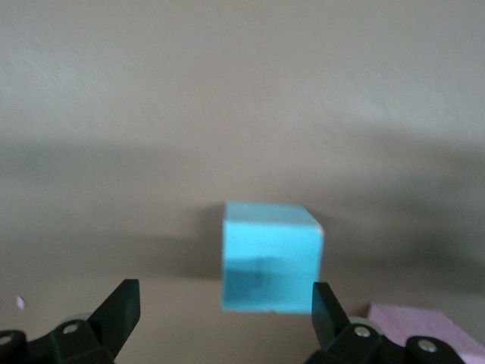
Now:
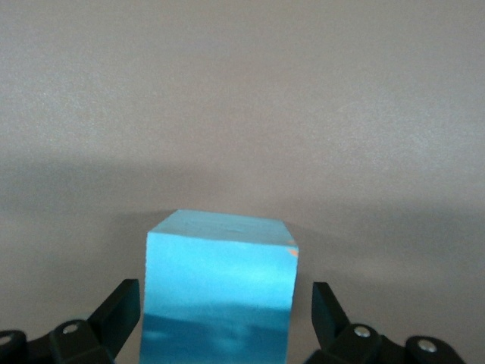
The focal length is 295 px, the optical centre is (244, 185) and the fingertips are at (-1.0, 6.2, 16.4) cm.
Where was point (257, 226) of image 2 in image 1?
[289, 213]
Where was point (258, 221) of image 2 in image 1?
[287, 210]
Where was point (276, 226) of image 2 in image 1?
[302, 212]
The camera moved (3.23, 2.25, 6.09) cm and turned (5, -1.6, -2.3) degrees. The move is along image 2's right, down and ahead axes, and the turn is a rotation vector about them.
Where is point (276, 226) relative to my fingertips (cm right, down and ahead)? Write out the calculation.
Match in image 1: (302, 212)
Lens distortion: small
Without the rotation = (302, 212) rotated by (-5, 1.6, 2.3) degrees = (310, 241)
Disparity in x = 310 − 276 = 34 px
Pixels from centre = 310 − 244 = 66 px
Depth = (focal length × move right − pixels from centre × move ahead) ÷ disparity = (295 × 3.23 − 66 × 6.09) ÷ 34 = (952.85 − 401.94) ÷ 34 = 550.91 ÷ 34 = 16.2 cm
Right of the camera = (x − centre x) × depth ÷ focal length = (276 − 244) × 16.2 ÷ 295 = 1.8 cm
Down from the camera = (y − centre y) × depth ÷ focal length = (226 − 185) × 16.2 ÷ 295 = 2.3 cm
Offset = (right, down, depth) − fingertips = (1.8, 2.3, 16.2) − (-1.0, 6.2, 16.4) = (2.8, -3.9, -0.2) cm
Would closing now pinch that exact spot? no
